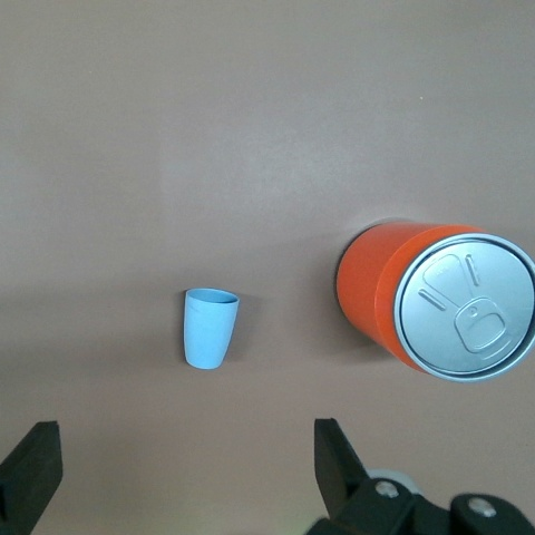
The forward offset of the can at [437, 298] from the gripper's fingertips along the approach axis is 11.8 inches.
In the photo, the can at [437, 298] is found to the right of the gripper.
